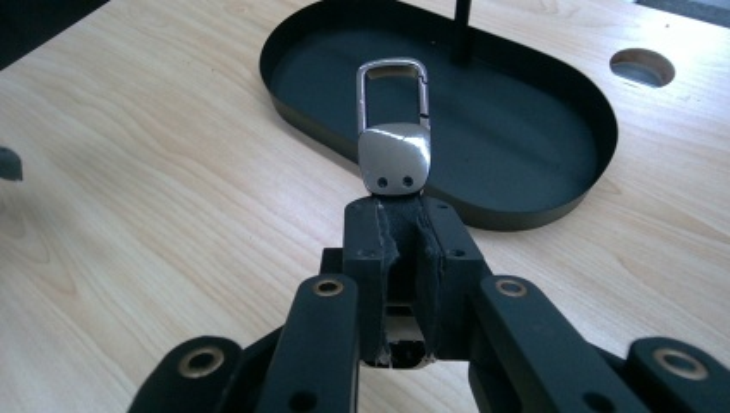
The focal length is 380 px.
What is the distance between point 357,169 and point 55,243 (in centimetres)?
24.2

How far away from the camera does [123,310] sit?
257 millimetres

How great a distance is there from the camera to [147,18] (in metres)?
0.426

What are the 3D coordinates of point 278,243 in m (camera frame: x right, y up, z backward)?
(-0.062, -0.027, -0.270)

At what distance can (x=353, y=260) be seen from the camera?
7.9 cm

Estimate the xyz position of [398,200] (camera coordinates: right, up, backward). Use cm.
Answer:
(1.1, 0.2, -11.5)

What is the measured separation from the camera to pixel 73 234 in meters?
0.291

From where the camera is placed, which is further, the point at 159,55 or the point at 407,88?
the point at 159,55

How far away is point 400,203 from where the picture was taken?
11.3cm

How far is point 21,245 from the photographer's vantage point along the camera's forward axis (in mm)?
291

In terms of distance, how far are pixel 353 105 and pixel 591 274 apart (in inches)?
8.72

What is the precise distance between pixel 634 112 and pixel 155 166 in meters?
0.395

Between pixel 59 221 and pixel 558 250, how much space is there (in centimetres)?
37.8

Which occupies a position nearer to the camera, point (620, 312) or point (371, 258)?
point (371, 258)

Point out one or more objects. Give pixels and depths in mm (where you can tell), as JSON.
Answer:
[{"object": "black oval tray", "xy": [551, 214], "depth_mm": 240}, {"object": "silver key clip", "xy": [395, 129]}]

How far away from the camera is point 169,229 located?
0.933ft

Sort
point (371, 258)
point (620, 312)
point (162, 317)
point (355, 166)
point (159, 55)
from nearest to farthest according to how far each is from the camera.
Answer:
1. point (371, 258)
2. point (620, 312)
3. point (162, 317)
4. point (355, 166)
5. point (159, 55)

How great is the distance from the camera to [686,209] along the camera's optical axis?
0.253 meters
